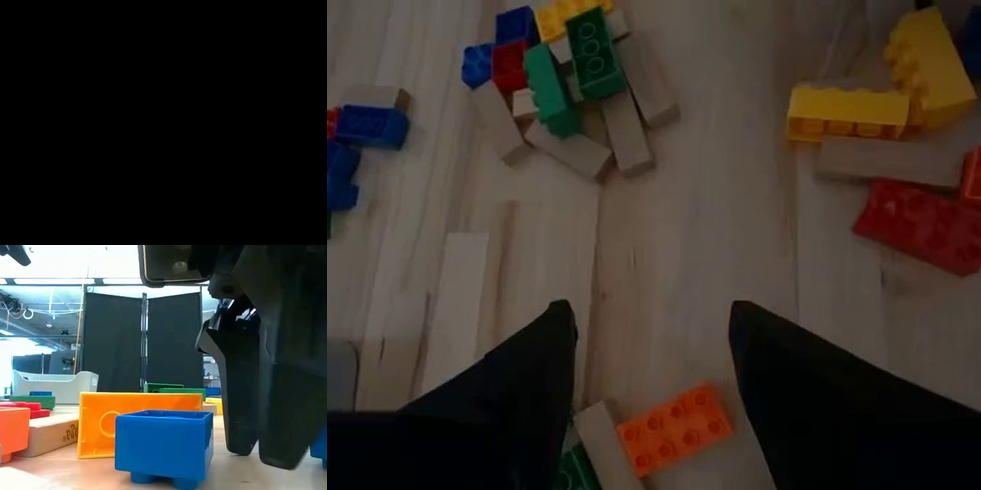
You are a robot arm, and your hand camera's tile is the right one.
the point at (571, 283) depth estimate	32.2 centimeters.
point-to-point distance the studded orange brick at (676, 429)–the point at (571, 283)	12.5 centimeters.
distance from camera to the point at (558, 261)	32.8 centimeters.
